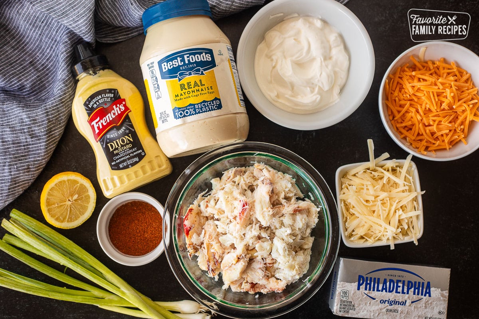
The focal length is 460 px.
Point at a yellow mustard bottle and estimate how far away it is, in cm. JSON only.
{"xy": [115, 125], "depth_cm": 47.4}
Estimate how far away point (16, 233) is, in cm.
48.3
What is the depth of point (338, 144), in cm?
50.9
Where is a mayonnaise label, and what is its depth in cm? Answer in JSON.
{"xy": [192, 85], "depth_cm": 42.8}
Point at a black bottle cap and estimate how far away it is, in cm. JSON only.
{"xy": [87, 59], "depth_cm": 47.2}
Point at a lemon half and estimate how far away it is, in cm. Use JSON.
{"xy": [67, 199], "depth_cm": 49.1}
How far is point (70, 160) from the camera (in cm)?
50.9
